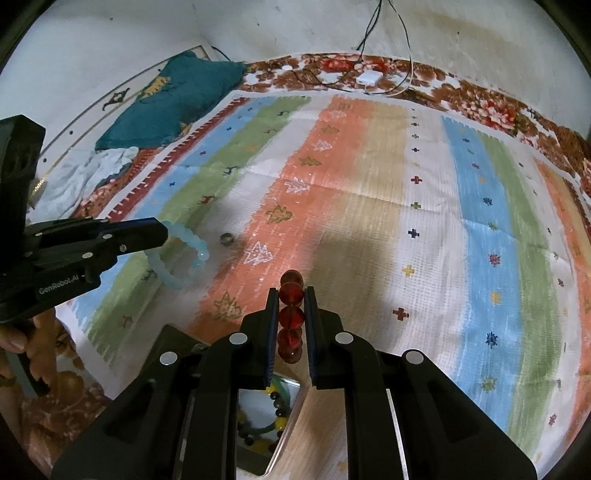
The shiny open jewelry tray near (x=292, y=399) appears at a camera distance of 17.5 cm.
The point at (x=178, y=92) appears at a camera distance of 60.5 cm.
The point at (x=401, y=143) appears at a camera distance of 40.6 cm.
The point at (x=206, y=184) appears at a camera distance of 40.1 cm.
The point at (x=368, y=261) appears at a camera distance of 26.8 cm.
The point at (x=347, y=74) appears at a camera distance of 65.9 cm.
